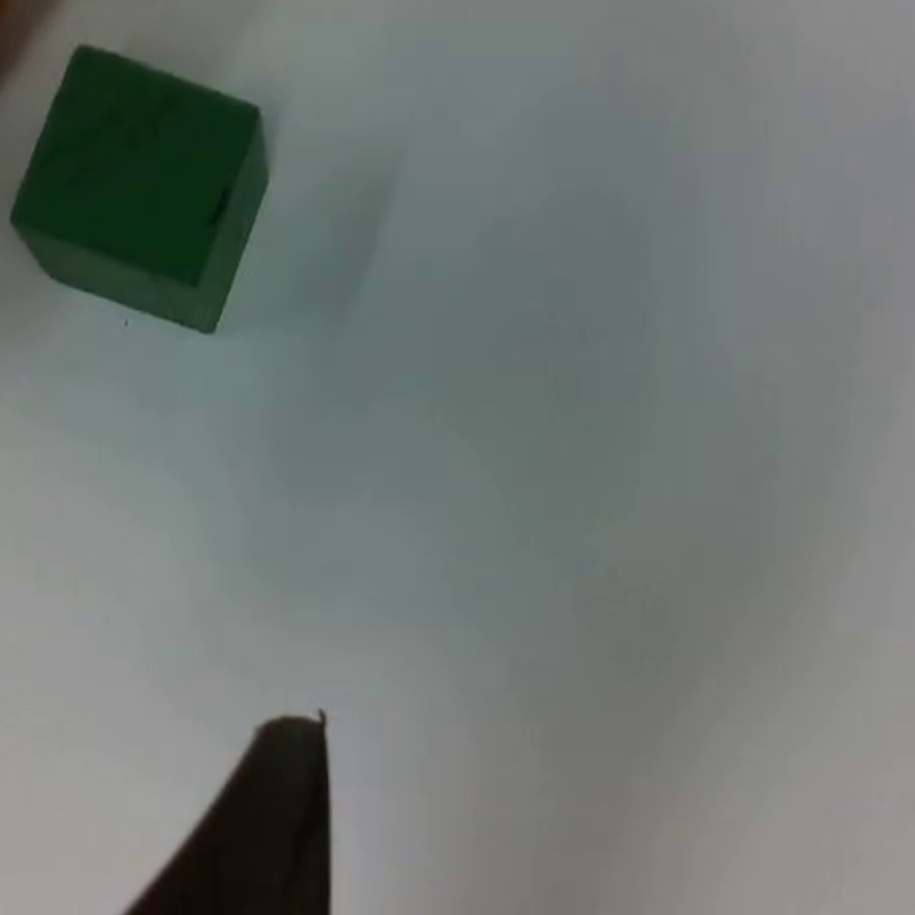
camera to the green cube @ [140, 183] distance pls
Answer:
29.9 cm
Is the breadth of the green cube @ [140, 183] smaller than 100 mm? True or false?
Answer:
True
